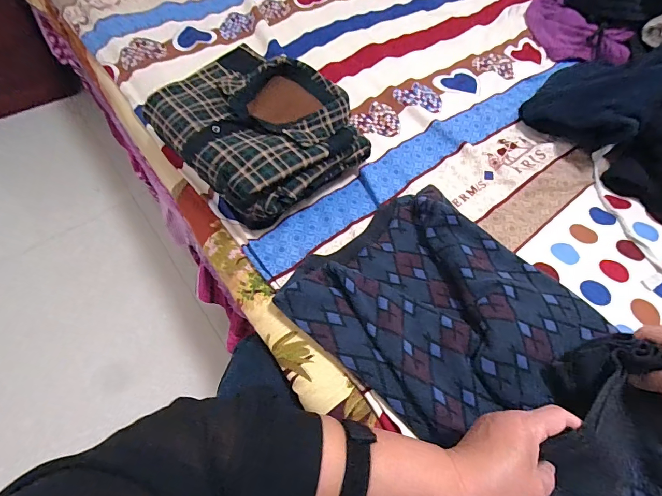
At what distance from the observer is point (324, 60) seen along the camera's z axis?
0.79 m

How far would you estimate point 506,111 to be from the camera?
741 mm

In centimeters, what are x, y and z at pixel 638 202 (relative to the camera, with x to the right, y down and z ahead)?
(53.0, -7.9, 63.8)

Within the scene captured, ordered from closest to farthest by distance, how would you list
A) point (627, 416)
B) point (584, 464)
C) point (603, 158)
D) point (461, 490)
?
point (461, 490), point (584, 464), point (627, 416), point (603, 158)

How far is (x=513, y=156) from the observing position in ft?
2.24

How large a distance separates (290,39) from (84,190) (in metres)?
0.90

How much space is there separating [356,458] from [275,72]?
1.898 ft

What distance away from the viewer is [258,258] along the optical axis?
53.6cm

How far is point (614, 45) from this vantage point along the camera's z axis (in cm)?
83.9

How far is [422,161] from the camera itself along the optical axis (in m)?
0.65

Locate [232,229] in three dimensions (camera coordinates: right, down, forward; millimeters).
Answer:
(-152, -28, 572)

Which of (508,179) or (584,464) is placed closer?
(584,464)

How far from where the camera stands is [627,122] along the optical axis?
1.889 feet

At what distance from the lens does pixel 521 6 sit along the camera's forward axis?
0.95m

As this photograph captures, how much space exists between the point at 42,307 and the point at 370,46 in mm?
1038

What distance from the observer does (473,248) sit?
51.6cm

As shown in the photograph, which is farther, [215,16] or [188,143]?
[215,16]

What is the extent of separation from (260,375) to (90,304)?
0.76 metres

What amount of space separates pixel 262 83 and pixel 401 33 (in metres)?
0.44

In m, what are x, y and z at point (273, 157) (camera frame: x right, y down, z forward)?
(-0.079, -0.125, 0.509)

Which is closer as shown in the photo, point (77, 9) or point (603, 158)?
point (603, 158)

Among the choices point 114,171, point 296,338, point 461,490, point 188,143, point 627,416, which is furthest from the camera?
point 114,171

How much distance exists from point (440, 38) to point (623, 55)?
16.02 inches
